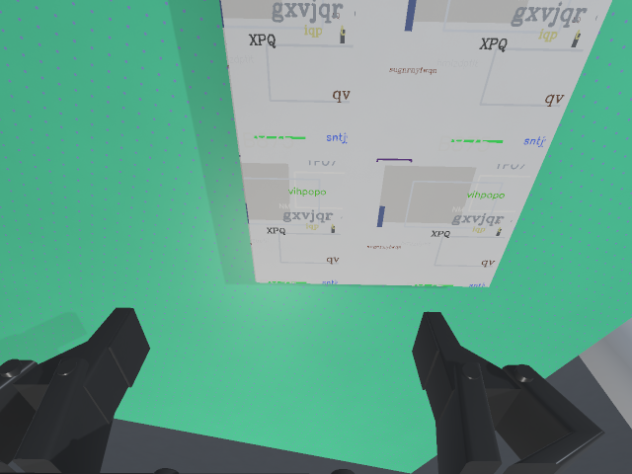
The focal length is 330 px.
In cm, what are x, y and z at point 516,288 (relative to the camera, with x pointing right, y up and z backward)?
(15.7, -4.1, -25.8)

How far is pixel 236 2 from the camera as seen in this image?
0.143 meters

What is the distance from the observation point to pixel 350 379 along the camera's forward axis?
335 mm

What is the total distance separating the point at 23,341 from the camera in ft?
1.007

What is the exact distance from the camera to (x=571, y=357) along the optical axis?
308mm

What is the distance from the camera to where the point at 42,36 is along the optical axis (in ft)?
0.542

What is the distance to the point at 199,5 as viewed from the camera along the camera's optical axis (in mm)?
157

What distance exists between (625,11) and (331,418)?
0.407 m

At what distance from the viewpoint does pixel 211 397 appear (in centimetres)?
35.8

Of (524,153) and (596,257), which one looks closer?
(524,153)

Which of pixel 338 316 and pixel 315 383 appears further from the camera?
pixel 315 383

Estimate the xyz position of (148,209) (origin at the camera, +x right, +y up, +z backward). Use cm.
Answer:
(-11.2, 1.8, -22.2)

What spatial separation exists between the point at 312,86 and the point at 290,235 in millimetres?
91

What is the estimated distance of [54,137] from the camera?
195mm

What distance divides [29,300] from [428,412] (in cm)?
40.1

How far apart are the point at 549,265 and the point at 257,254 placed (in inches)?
8.40
